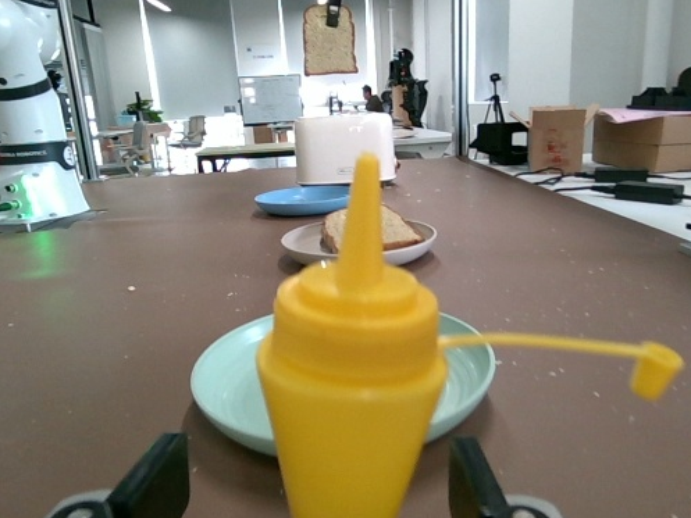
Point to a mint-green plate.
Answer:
[223, 388]

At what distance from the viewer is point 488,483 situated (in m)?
0.123

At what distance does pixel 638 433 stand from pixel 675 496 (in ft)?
0.170

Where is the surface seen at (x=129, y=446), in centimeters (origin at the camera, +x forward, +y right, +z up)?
(32.1, -12.8, -11.2)

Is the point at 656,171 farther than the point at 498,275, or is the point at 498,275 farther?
the point at 656,171

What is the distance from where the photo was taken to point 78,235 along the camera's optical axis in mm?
915

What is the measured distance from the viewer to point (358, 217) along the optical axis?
0.108m

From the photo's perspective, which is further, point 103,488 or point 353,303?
point 103,488

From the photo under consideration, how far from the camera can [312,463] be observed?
0.119 m

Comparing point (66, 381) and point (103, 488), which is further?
point (66, 381)

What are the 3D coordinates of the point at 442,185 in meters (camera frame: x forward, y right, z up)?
(1.227, 0.223, 0.168)

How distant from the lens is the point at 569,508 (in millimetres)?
251

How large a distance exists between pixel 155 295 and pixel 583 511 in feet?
1.560

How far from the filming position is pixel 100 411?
362 millimetres

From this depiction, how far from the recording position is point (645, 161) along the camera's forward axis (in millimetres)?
1302

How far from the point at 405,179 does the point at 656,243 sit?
0.727 meters

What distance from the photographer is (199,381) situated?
1.139ft

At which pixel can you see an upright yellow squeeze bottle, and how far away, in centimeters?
(351, 379), 11.1 centimeters
